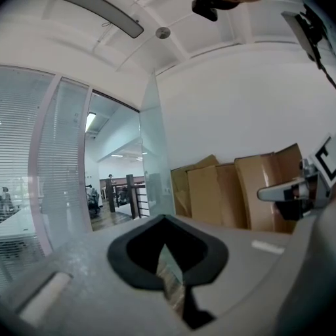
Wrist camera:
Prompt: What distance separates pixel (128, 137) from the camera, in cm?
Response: I'd say 233.6 centimeters.

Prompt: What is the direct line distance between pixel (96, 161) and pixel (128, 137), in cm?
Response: Approximately 233.3 centimeters.

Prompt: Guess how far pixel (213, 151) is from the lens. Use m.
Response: That's 1.162 meters.

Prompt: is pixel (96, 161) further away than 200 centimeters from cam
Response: yes

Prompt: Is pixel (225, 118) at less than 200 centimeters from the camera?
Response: yes

